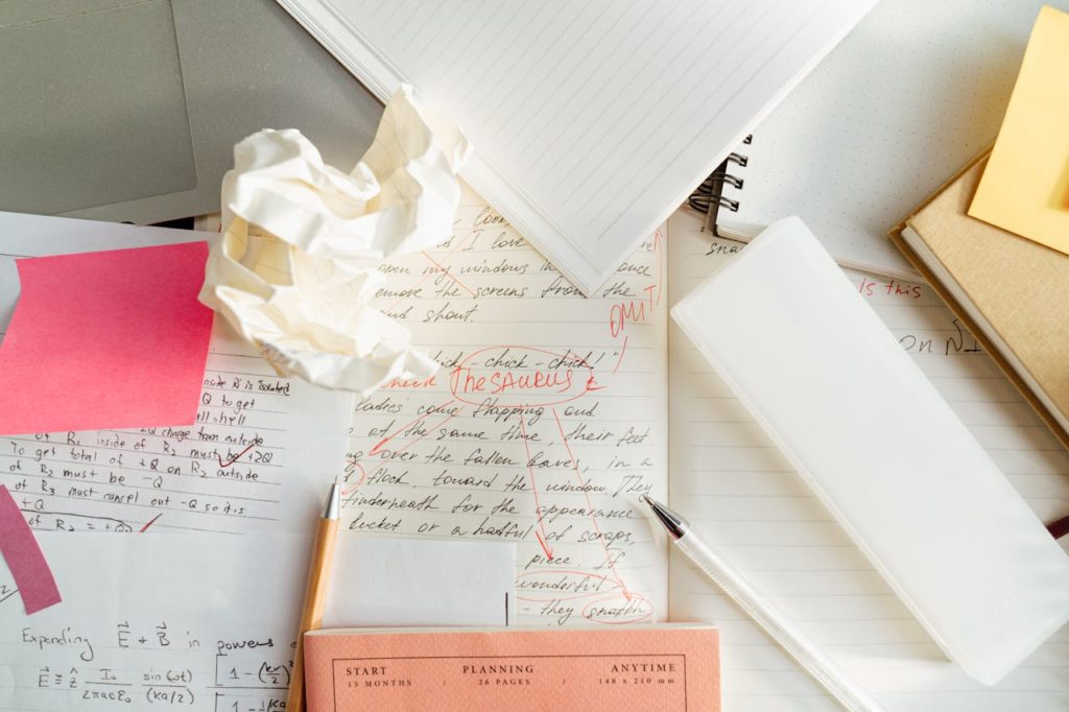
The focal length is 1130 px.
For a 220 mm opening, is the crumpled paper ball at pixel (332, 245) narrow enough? yes
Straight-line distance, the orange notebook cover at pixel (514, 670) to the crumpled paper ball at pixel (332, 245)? ~162 mm
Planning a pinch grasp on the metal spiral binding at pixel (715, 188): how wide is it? ~15 mm
